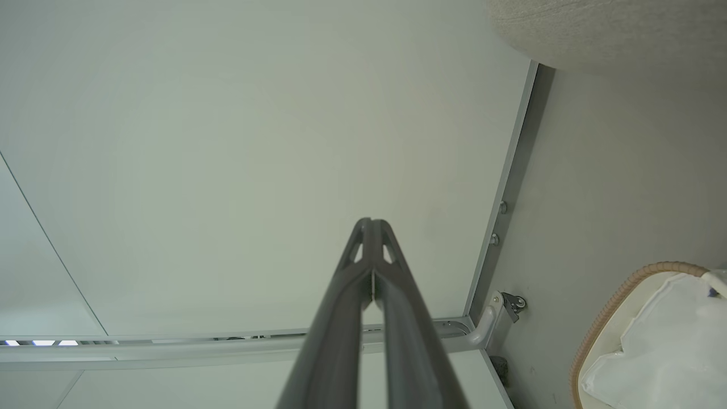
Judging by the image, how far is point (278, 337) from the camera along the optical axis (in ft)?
2.943

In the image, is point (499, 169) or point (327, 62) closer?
point (327, 62)

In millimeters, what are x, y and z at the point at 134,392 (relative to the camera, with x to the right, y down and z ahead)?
(-600, 496, 698)

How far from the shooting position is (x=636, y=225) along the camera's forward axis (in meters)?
0.454

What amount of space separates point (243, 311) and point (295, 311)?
0.156 meters

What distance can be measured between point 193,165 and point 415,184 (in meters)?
0.526

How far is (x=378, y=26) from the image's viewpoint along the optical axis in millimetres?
545

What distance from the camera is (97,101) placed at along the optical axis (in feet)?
1.772

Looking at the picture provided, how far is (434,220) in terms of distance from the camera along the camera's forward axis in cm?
76.8

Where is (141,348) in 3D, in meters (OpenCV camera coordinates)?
(-0.641, 0.421, 0.782)

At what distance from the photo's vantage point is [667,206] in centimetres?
40.5

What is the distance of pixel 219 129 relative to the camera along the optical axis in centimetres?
59.8

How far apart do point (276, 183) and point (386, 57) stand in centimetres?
37.5

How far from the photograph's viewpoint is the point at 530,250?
731 mm

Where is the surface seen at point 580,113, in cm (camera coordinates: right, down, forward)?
(45.5, -18.8, 56.6)

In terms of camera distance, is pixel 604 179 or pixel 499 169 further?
pixel 499 169

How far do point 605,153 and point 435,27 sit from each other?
16.09 inches

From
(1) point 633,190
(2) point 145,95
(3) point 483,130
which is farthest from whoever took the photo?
(3) point 483,130

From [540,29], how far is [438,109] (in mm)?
390

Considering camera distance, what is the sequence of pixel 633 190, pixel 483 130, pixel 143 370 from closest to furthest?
pixel 633 190 → pixel 483 130 → pixel 143 370

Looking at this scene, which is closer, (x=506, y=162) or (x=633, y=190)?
(x=633, y=190)

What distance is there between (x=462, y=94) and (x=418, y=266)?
1.601 ft

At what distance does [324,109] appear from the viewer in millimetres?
610
